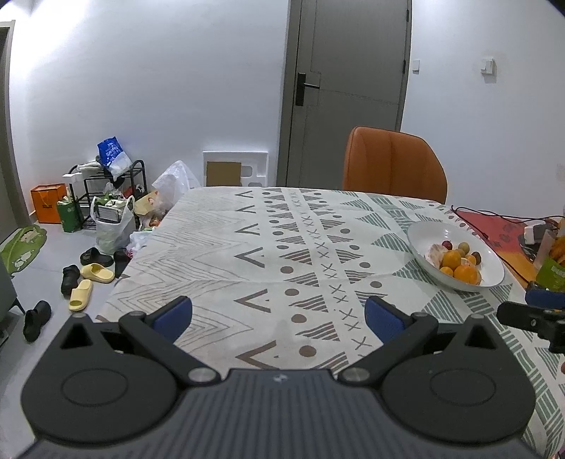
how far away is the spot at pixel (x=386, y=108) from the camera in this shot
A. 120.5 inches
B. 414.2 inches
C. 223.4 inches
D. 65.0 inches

D.

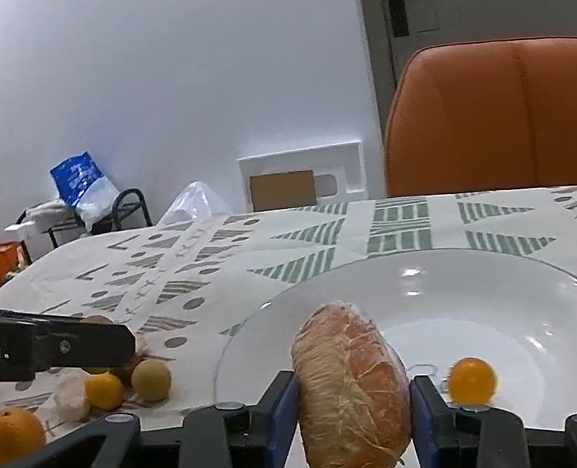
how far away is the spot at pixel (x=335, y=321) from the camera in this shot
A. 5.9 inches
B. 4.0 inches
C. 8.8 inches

A.

